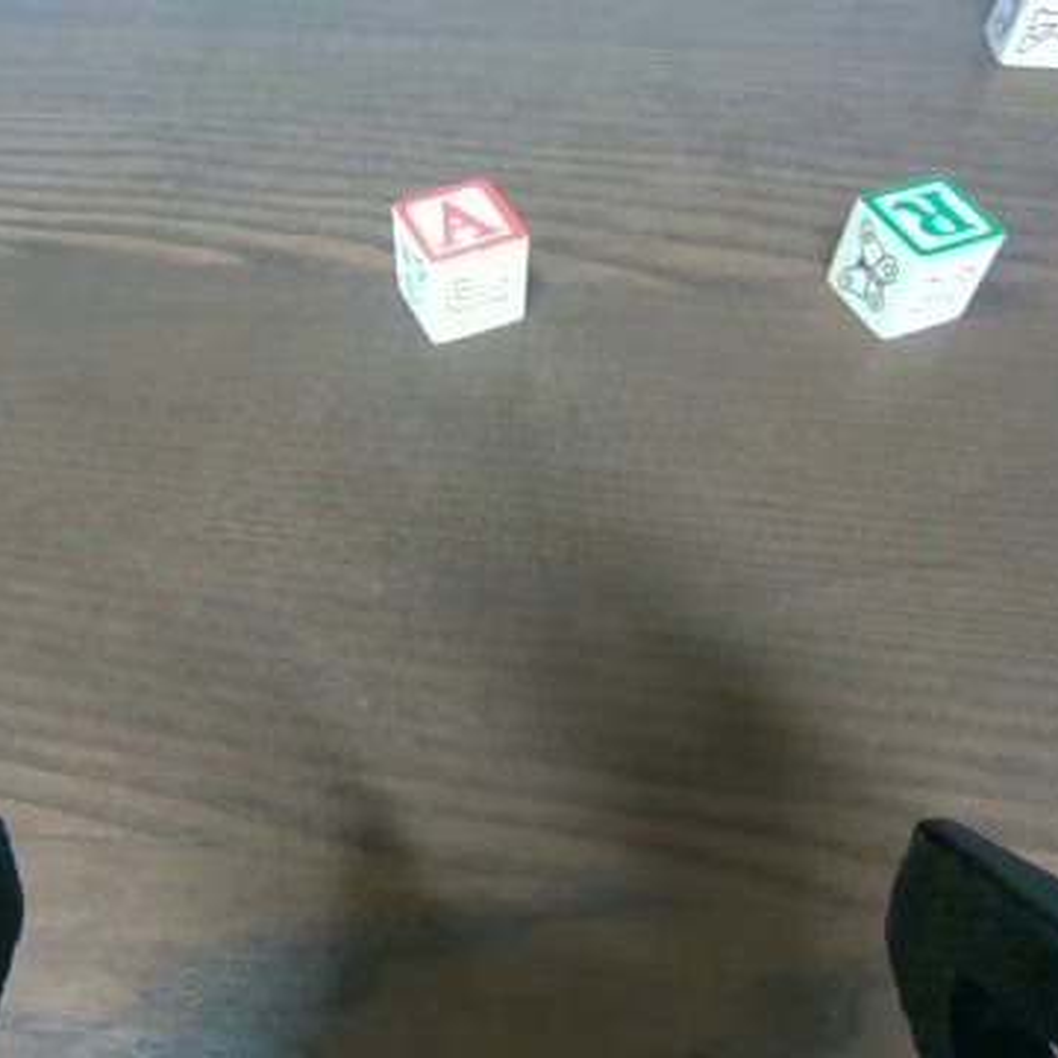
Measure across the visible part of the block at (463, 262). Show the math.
Real span ~ 4.0 cm
Endpoints: (445, 190), (481, 332)
Span in pixels = sqrt((481 - 445)**2 + (332 - 190)**2) = 146 px
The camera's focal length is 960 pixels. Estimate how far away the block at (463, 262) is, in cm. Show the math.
Depth = focal length * real span / span in pixels = 960 * 4.0 / 146 = 26.3 cm
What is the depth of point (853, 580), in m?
0.229
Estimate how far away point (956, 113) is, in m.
0.339
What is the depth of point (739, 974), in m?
0.180
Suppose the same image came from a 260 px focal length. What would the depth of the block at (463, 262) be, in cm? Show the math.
Depth = focal length * real span / span in pixels = 260 * 4.0 / 146 = 7.1 cm
